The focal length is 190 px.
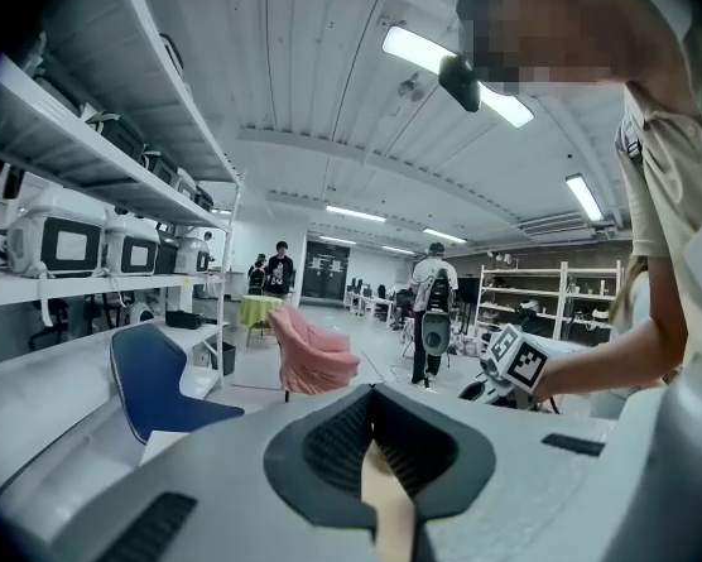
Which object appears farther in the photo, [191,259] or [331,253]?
[331,253]

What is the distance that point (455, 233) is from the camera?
439.0cm

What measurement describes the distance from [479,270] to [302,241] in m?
4.672

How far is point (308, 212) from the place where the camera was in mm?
4927

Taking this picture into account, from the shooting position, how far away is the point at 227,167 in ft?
3.932

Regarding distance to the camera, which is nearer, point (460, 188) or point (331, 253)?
point (460, 188)

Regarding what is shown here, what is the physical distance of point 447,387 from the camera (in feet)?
6.664

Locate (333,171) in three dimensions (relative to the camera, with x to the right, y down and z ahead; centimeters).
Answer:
(-30.2, -181.9, 294.3)

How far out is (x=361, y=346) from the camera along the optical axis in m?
3.263

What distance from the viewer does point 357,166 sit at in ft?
8.902

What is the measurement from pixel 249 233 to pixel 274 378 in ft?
13.523

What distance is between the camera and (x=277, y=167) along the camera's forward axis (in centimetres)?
295.0

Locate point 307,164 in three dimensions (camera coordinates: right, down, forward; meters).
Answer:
(-0.723, -1.878, 2.830)

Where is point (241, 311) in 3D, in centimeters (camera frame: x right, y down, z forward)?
(-158.3, 42.2, 256.7)

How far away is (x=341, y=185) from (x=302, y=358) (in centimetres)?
317.3

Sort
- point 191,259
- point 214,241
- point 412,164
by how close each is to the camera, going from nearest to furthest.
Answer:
point 191,259 → point 412,164 → point 214,241

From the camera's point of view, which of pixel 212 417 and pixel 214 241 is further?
pixel 214 241

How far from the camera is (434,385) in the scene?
2.057 metres

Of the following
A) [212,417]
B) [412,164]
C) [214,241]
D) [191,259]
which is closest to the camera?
[212,417]

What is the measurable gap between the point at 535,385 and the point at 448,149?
270.1cm

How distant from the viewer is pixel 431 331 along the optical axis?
6.693 ft

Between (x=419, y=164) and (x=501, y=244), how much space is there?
10.536 feet

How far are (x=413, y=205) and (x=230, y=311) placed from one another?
4574mm
